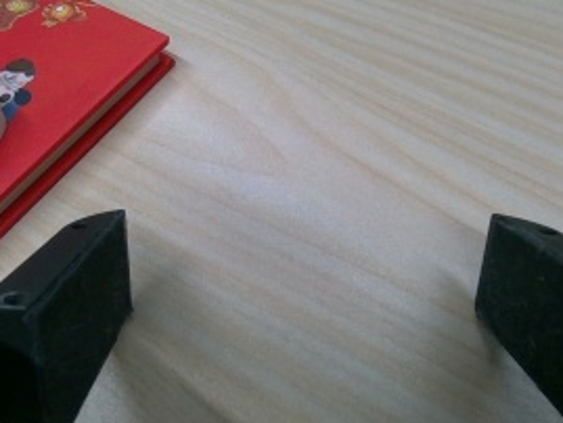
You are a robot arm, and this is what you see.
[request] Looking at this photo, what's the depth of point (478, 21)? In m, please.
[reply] 0.150
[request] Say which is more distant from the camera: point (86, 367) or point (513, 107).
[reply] point (513, 107)
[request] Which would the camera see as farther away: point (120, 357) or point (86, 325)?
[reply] point (120, 357)
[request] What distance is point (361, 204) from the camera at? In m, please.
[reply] 0.116
